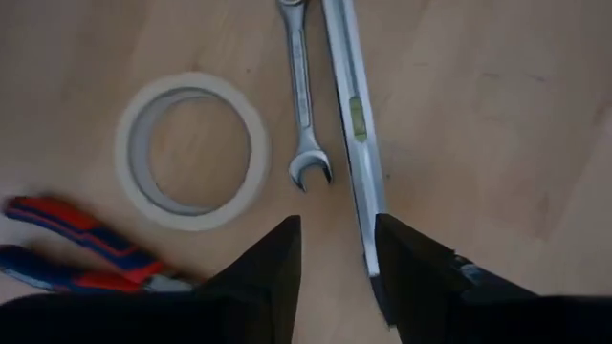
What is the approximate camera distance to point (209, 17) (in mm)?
207

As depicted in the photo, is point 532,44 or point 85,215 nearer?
point 532,44

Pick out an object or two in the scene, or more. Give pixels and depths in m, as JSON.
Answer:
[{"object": "slim level bar", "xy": [356, 125], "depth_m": 0.165}, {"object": "silver wrench", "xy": [304, 106], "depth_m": 0.202}, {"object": "white tape roll", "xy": [192, 151], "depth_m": 0.212}]

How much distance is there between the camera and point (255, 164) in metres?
0.19

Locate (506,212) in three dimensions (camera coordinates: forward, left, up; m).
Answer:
(0.200, -0.129, -0.025)

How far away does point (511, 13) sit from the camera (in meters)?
0.20

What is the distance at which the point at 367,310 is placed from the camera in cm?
20.9

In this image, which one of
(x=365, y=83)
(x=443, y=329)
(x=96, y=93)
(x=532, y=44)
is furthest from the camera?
(x=96, y=93)

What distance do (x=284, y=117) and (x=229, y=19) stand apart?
7.6 centimetres

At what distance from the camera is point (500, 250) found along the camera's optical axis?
20.2cm

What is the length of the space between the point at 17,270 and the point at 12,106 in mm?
116

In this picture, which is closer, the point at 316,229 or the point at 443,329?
the point at 443,329

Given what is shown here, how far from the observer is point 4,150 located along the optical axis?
0.22 metres

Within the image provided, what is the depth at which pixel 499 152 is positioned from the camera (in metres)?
0.20

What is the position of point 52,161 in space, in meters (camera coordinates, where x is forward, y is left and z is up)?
(0.220, 0.184, 0.009)

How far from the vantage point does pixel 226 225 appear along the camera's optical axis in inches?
8.39

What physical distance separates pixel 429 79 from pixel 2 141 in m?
0.30

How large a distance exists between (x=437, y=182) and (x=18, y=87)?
300 millimetres
